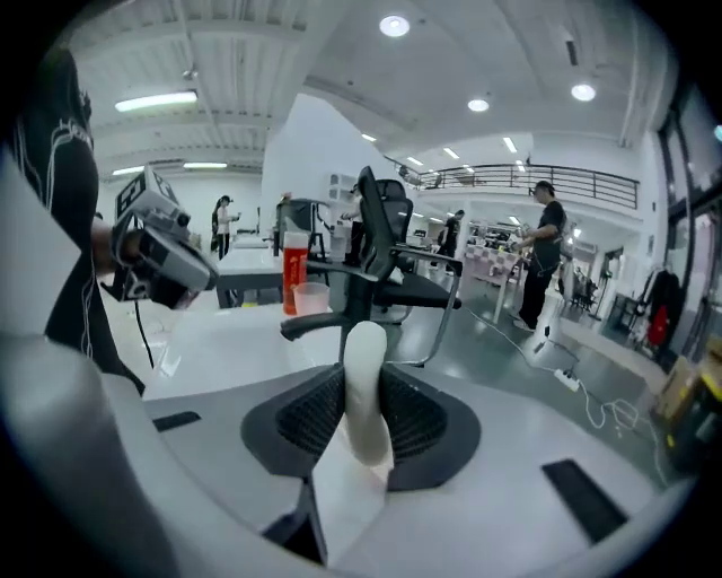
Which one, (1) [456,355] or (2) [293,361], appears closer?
(2) [293,361]

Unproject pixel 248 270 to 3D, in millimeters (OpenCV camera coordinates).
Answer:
(-578, -66, 765)

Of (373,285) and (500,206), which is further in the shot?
(500,206)

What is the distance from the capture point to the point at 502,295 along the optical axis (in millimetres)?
1513

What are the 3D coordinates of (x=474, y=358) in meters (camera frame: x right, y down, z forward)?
(0.838, 0.567, 1.094)

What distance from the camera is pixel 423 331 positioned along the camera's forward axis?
1.387m

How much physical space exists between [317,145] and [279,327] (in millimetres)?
3820

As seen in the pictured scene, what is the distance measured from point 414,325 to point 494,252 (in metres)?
1.127

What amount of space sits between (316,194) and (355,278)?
139.89 inches

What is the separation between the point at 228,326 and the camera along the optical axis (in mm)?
340

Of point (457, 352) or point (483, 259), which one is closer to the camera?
point (457, 352)

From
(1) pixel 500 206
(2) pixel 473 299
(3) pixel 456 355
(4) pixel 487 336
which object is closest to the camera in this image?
(3) pixel 456 355

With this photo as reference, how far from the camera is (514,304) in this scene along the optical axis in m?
2.174

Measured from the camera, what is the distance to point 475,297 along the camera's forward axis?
239.4 centimetres

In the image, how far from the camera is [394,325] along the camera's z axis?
4.705ft

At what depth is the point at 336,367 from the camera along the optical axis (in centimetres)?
9.6

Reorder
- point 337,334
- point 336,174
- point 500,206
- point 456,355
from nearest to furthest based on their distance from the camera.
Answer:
point 337,334, point 456,355, point 336,174, point 500,206

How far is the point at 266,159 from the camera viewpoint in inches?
88.74

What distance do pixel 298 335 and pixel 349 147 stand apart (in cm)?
444.7

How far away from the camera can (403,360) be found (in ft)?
3.403

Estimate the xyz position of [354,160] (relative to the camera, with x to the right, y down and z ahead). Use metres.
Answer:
(-0.202, -2.887, 3.504)

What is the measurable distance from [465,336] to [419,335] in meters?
0.459

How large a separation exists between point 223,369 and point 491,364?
60.16 inches
